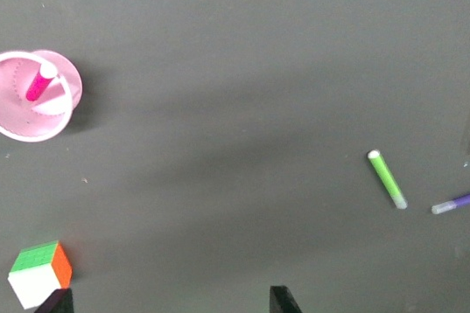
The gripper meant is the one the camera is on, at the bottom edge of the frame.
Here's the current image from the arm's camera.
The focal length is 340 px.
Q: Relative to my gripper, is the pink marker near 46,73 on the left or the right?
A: left
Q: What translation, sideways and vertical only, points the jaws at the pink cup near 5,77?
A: left by 0.197 m, up by 0.158 m
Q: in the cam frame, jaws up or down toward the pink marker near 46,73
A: up
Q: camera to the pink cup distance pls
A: roughly 0.369 m
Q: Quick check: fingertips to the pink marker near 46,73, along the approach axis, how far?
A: roughly 0.177 m
